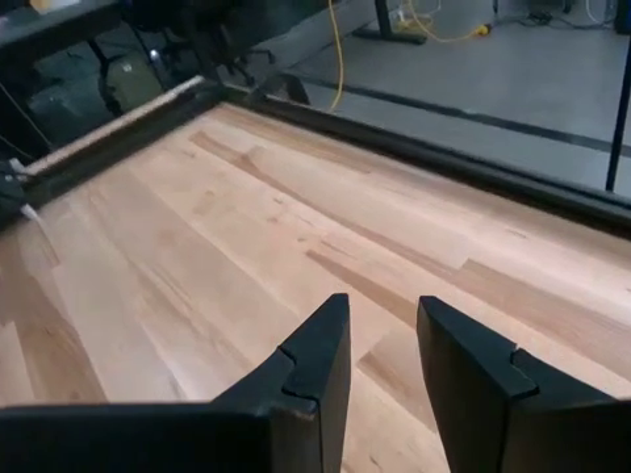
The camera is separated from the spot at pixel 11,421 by 1.5 in.
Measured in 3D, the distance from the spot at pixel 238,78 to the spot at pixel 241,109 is 114.9 in.
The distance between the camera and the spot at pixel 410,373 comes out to 10.0 in.
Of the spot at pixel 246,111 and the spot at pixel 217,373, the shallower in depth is the spot at pixel 217,373.
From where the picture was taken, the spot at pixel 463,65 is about 100.8 in away.
